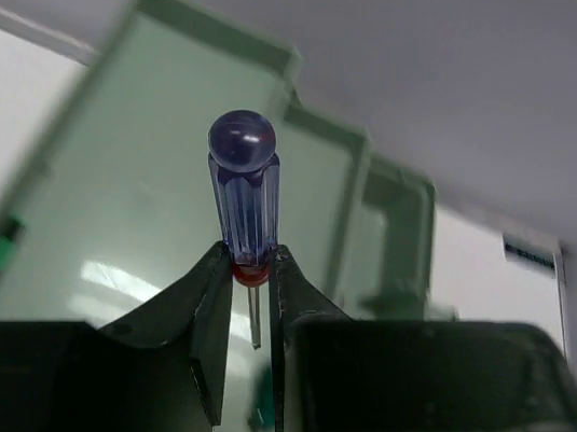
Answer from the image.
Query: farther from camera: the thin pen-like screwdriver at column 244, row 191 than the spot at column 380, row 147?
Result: no
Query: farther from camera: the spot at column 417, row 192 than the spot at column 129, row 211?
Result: yes
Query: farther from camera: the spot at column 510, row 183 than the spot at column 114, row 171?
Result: yes
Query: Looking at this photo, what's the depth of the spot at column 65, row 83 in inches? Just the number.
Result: 22.5
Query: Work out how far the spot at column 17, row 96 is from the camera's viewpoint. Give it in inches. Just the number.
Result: 21.3
